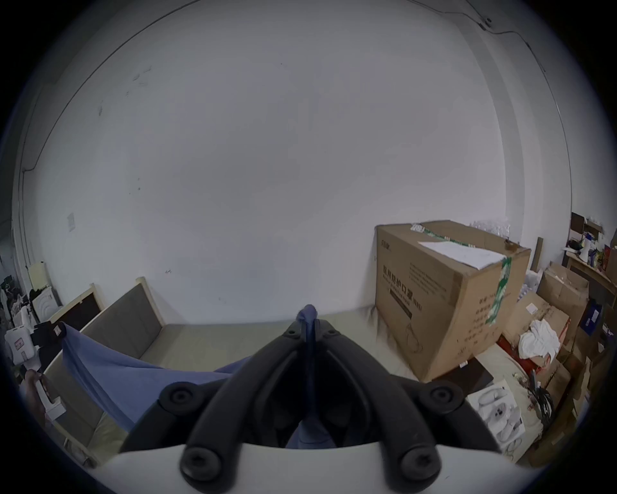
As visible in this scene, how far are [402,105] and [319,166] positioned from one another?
0.629 metres

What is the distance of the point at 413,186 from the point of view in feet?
2.862

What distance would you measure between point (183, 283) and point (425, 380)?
1360 mm

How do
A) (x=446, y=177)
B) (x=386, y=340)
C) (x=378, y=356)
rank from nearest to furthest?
1. (x=378, y=356)
2. (x=386, y=340)
3. (x=446, y=177)

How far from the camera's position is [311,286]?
1.006m

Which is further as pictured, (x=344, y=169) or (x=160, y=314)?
(x=160, y=314)

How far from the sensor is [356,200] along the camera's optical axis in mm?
882

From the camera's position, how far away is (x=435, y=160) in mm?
828

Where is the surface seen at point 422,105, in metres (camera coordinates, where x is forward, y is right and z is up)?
(0.726, 0.681, 0.840)

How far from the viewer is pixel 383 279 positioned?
91.7 centimetres

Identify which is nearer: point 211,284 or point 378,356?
point 378,356

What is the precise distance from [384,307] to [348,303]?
22.7 centimetres

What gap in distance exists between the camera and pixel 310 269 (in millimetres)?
976

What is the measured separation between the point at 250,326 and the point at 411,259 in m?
0.936

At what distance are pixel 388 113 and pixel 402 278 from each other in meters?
0.850

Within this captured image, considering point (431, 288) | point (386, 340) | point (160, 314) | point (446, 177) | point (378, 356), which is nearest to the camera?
point (431, 288)

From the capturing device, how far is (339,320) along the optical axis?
3.219ft

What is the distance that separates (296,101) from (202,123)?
49.8 centimetres

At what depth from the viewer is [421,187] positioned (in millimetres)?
875

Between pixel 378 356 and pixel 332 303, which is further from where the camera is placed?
pixel 332 303

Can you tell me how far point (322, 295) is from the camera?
1.027 meters

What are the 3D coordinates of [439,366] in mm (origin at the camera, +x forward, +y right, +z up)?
(470, 491, -445)

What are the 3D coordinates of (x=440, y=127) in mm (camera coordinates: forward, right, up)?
(765, 814, 734)
